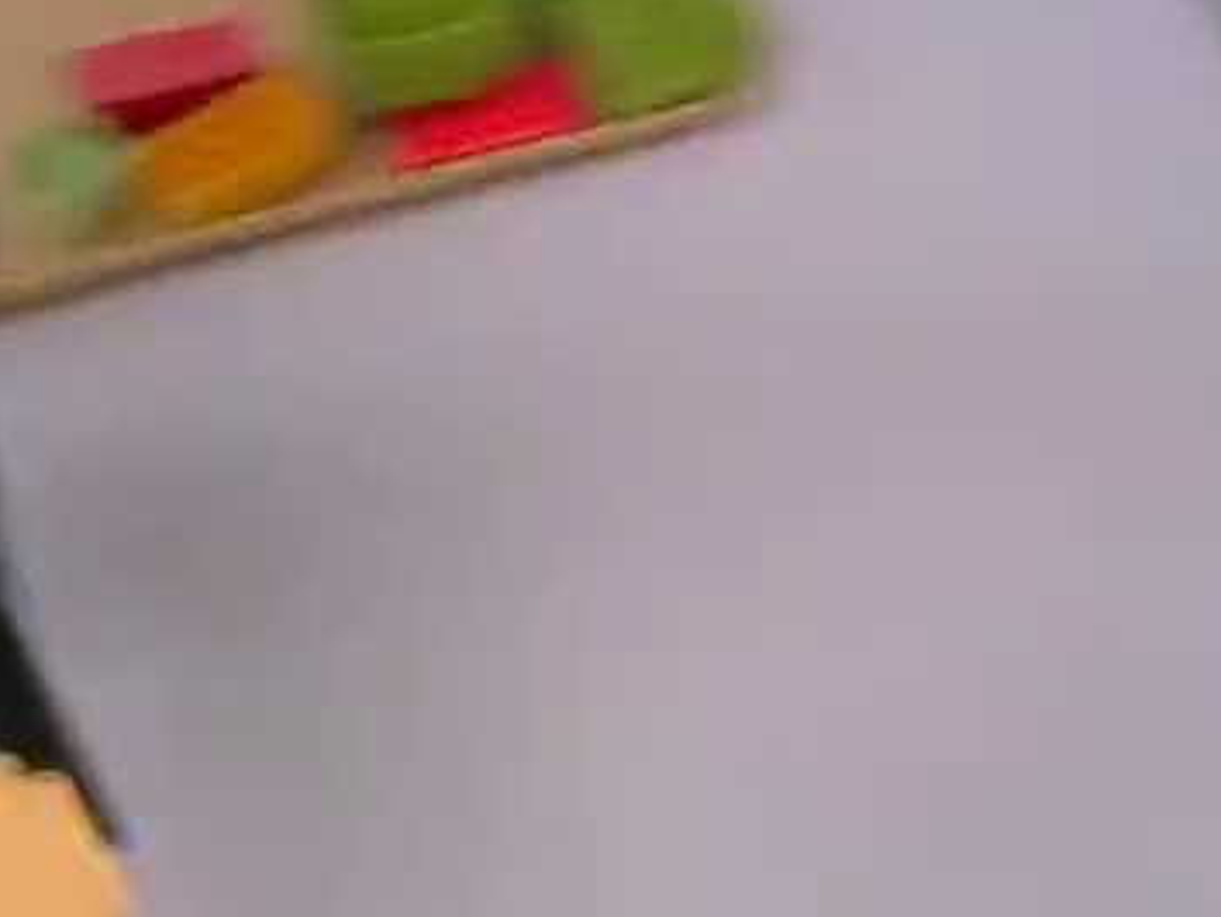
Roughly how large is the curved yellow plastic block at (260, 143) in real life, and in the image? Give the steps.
Actual size ≈ 6.8 cm
Endpoints: (153, 203), (334, 102)
Apparent size = √((334 - 153)² + (203 - 102)²) = 207 px
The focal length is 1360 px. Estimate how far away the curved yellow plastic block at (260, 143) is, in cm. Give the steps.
Depth = focal length × actual size / apparent size = 1360 × 6.8 / 207 = 44.7 cm
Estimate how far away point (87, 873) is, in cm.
15.9
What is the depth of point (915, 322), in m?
0.433
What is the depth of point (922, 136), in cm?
46.5
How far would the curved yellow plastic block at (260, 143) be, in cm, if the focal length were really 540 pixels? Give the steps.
Depth = focal length × actual size / apparent size = 540 × 6.8 / 207 = 17.7 cm
